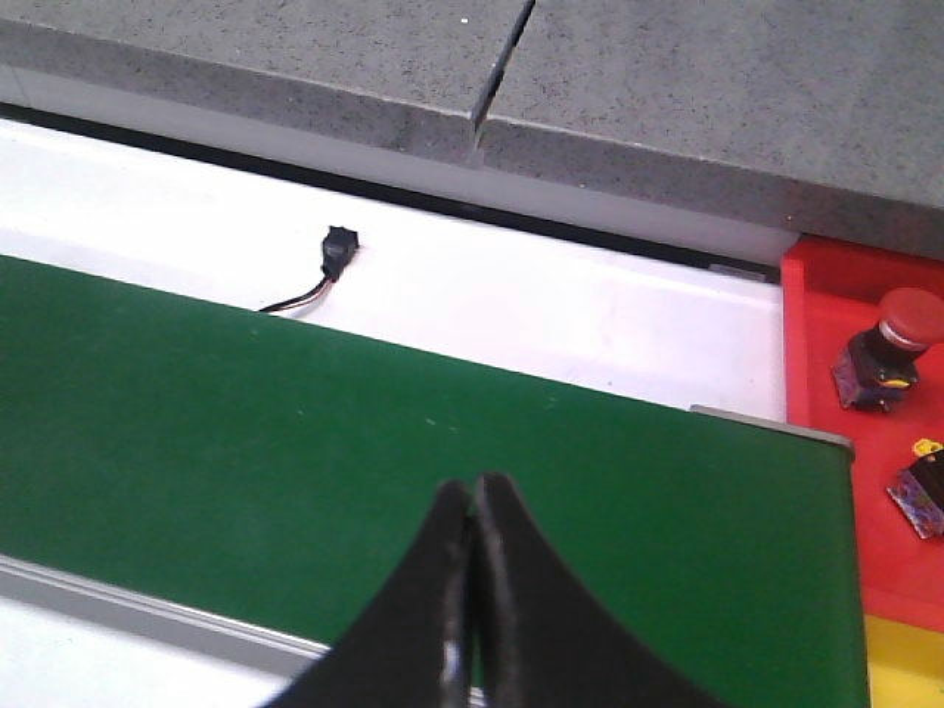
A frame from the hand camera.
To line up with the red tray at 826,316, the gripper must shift right.
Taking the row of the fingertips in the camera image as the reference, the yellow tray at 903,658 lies below it.
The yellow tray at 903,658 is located 33.0 centimeters from the end effector's fingertips.
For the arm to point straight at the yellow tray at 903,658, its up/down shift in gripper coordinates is 19.3 centimeters down.
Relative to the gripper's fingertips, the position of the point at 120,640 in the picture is lower.
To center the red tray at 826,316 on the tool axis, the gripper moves 23.5 centimeters right and 8.8 centimeters down.
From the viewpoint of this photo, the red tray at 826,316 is 49.0 centimeters away.
